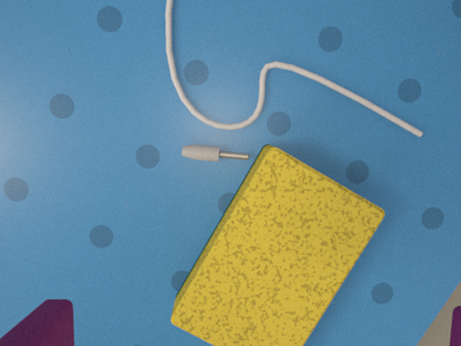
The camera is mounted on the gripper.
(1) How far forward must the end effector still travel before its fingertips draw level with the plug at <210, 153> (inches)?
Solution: 5.0
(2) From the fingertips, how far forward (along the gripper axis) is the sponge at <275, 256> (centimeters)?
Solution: 10.7
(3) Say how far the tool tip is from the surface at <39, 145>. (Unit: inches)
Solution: 7.3
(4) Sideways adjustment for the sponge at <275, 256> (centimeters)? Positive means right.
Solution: +1.6
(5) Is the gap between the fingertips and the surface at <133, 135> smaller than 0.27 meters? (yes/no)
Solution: yes
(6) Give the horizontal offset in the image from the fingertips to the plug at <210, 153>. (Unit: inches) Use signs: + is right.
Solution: -0.8
